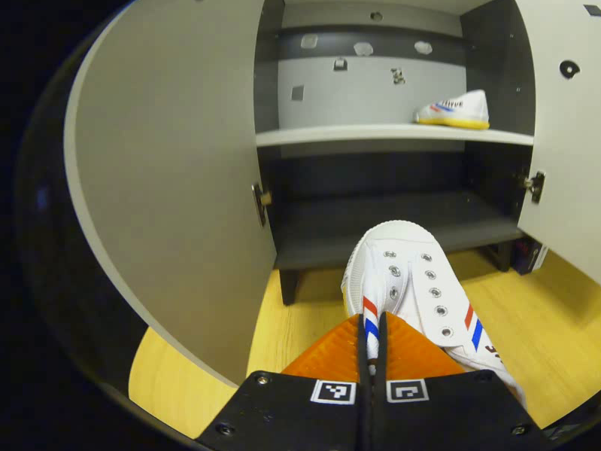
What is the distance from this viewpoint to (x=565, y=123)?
148 millimetres

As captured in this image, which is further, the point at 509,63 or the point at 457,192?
the point at 457,192

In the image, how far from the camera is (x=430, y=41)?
0.352 metres

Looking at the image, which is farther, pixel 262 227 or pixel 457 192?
pixel 457 192

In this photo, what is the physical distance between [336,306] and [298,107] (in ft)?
1.617

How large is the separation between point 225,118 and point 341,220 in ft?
1.031

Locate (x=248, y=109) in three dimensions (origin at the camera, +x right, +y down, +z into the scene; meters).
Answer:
(-0.071, -0.151, 0.253)

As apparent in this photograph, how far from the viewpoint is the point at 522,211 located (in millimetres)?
294

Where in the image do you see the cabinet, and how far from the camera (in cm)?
(379, 135), 26.9 cm

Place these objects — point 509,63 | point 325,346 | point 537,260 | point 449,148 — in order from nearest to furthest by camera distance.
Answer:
point 325,346
point 509,63
point 537,260
point 449,148

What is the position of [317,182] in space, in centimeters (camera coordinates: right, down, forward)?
(3.8, -11.6, 56.9)

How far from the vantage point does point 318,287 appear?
0.456 m

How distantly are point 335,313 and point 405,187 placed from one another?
14.78 inches

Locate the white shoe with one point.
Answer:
(409, 276)

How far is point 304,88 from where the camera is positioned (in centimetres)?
48.0

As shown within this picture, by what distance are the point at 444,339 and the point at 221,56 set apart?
0.300 metres

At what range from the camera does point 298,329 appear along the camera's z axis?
0.368m

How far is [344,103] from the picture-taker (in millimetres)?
484

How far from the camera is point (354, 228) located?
41.9 cm
